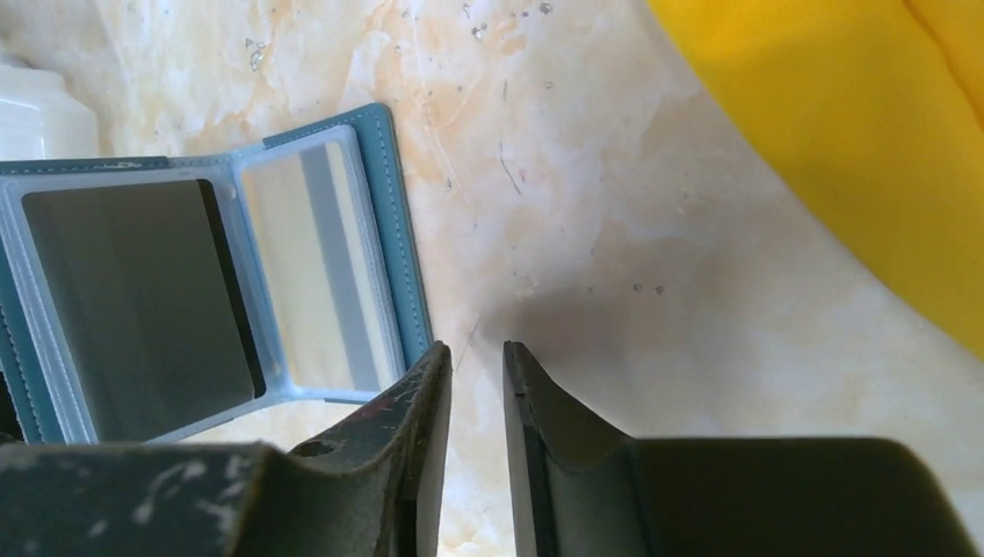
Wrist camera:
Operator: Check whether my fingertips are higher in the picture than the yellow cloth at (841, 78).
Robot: no
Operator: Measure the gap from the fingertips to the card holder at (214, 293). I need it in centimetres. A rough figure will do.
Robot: 10 centimetres
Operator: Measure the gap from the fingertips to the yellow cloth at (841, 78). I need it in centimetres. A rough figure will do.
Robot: 11 centimetres
